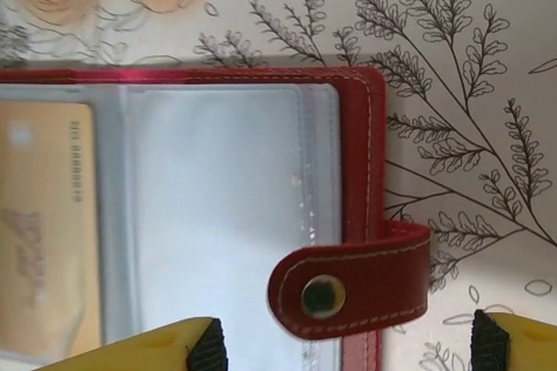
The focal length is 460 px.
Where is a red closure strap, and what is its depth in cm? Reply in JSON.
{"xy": [382, 274], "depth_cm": 10.6}
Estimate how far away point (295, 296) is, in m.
0.098
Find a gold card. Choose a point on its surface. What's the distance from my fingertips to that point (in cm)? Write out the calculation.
Where the fingertips would meet: at (348, 336), depth ≈ 9.3 cm
Gold card: at (29, 184), depth ≈ 14.7 cm
Forward = object depth − fingertip depth = 14.7 − 9.3 = 5.4 cm
Right of the fingertips ≈ -10.2 cm
Down from the fingertips ≈ -2.8 cm
Total distance = √(forward² + right² + down²) = √(5.4² + (-10.2)² + (-2.8)²) = 11.9 cm
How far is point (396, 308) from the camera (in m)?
0.108
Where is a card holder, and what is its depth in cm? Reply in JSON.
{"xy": [241, 176], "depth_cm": 12.8}
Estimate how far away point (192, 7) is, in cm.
13.5
